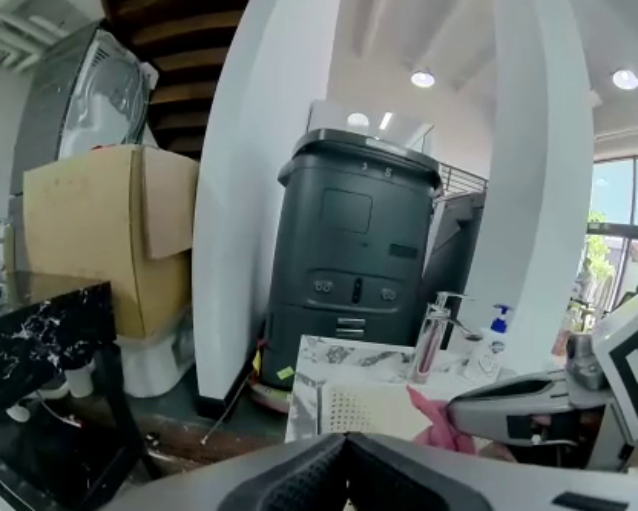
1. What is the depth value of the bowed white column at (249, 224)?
Around 0.870 m.
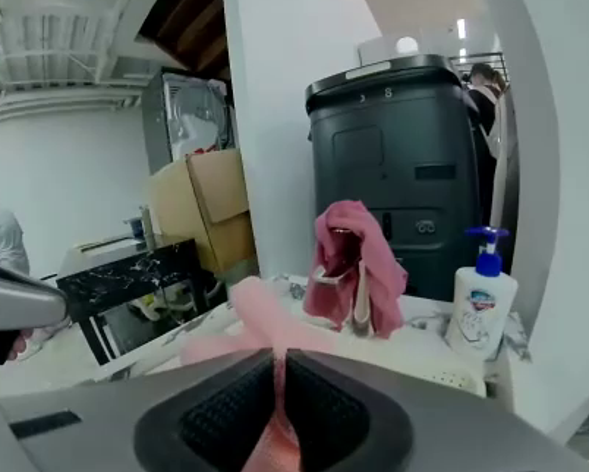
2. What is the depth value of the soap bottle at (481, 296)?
Around 0.210 m.
